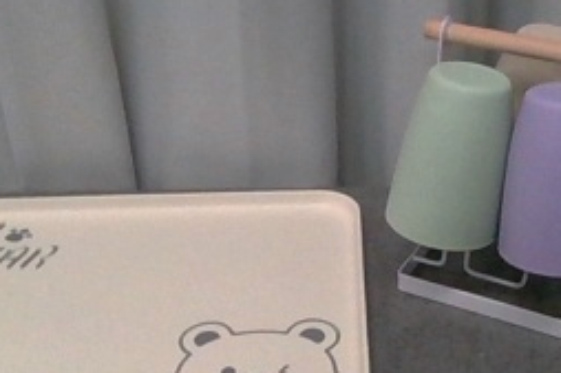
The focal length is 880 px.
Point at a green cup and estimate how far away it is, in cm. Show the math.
Location: (442, 204)
Edge pixels: (438, 247), (462, 63)
Apparent span = √((462 - 438)² + (247 - 63)²) = 186 px
Real span ≈ 12.1 cm
Depth = focal length · real span / apparent span = 880 · 12.1 / 186 = 57.2 cm
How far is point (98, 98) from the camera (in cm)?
71.5
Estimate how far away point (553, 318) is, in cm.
59.1
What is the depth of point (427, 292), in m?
0.629
